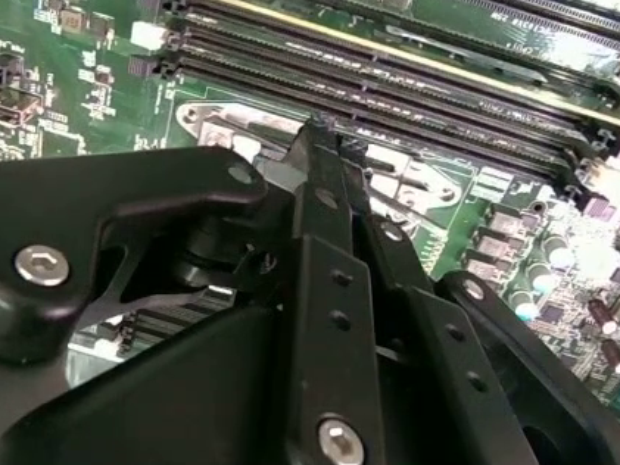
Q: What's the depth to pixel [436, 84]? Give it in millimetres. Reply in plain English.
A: The distance from the camera to pixel [436, 84] is 182mm.
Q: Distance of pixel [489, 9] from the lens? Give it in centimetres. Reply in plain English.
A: Pixel [489, 9] sits 17.3cm from the camera.
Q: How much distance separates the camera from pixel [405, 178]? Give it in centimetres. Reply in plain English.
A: Pixel [405, 178] appears at a camera distance of 20.4cm.
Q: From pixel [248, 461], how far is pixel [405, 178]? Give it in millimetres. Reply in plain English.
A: The distance separating pixel [248, 461] and pixel [405, 178] is roughly 150mm.
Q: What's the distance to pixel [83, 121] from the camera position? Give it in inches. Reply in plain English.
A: Pixel [83, 121] has a depth from the camera of 8.0in.
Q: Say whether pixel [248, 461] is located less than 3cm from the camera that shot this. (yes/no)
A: no
